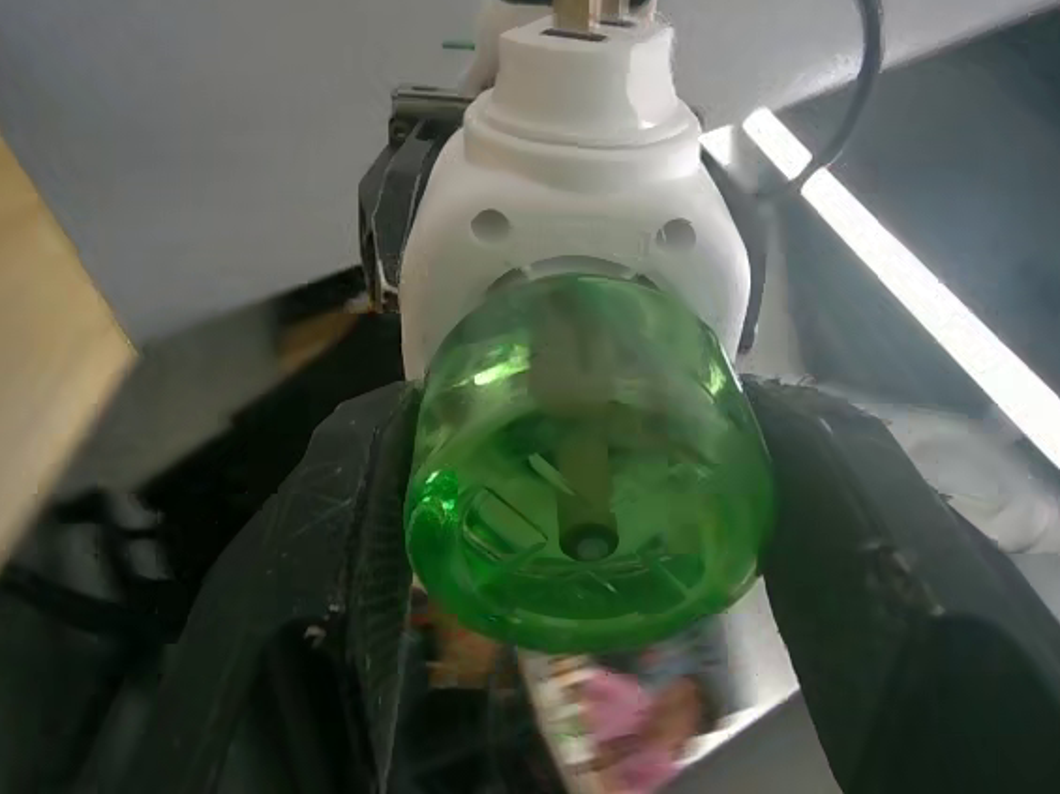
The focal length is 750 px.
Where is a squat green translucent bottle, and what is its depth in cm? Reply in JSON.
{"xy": [590, 498], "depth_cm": 7.6}
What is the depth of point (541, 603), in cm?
8.2
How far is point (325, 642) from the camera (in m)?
0.061
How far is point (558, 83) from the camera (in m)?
0.095
